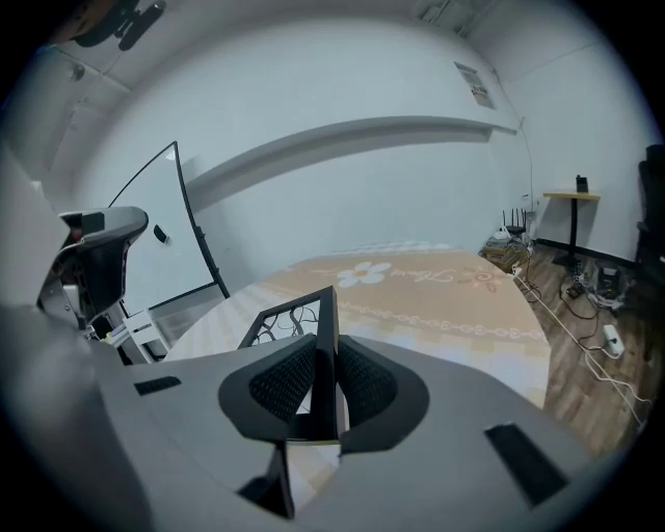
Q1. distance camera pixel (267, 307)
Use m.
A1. 0.461

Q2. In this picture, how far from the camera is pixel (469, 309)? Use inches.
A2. 7.5

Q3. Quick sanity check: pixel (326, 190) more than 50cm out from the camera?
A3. Yes

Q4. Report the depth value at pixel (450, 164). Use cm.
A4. 97.9

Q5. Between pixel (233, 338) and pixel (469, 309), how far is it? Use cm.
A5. 49.8

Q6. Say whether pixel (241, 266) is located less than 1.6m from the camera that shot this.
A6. Yes

